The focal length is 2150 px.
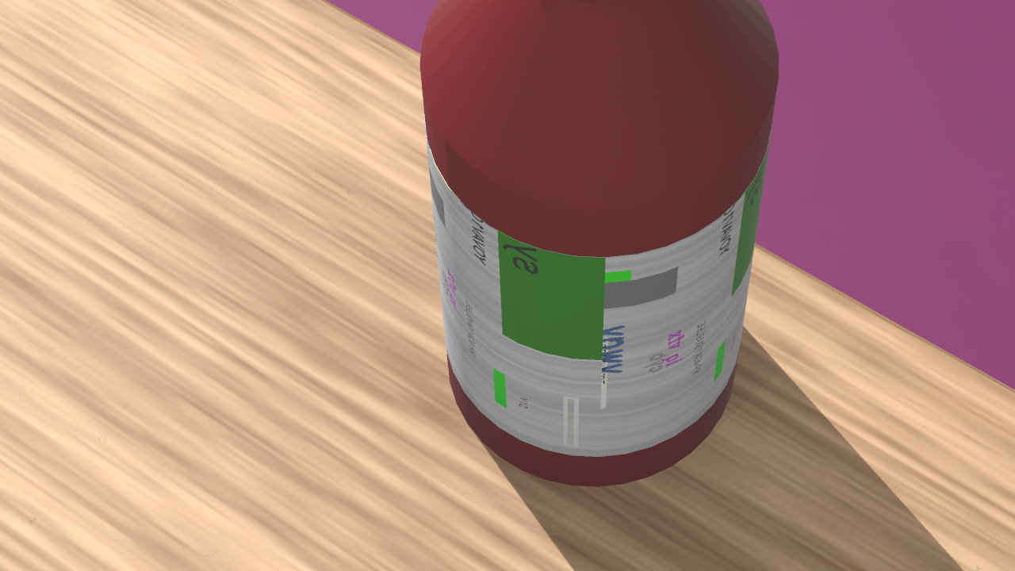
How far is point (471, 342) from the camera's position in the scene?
1.454ft

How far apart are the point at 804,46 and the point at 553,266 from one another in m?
1.081

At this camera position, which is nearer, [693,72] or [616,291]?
[693,72]

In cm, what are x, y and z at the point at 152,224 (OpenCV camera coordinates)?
(-8.4, -1.5, 51.2)

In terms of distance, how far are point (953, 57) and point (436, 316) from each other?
100.8cm

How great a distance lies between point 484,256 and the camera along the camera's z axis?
0.407 meters

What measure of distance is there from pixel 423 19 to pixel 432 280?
982 mm

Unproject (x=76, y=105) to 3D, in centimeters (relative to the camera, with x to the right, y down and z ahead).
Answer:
(-10.6, -4.4, 53.0)

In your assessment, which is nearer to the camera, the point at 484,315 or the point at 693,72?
the point at 693,72

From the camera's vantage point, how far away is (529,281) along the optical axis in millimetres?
404

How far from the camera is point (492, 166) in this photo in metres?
0.380

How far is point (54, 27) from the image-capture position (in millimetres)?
543

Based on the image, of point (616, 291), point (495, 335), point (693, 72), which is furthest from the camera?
point (495, 335)

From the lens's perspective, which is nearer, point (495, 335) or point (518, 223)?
point (518, 223)

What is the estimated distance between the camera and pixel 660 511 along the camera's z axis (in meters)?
0.470

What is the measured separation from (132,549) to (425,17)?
3.371 ft

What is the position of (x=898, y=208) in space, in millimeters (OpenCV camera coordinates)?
(251, -50, 1380)

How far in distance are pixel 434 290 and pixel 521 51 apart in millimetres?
139

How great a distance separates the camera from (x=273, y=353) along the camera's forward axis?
49.3 centimetres

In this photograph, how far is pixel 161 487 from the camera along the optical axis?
476 mm

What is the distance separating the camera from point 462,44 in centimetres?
38.1

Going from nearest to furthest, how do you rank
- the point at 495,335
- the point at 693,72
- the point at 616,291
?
1. the point at 693,72
2. the point at 616,291
3. the point at 495,335

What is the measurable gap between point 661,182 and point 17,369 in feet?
0.606
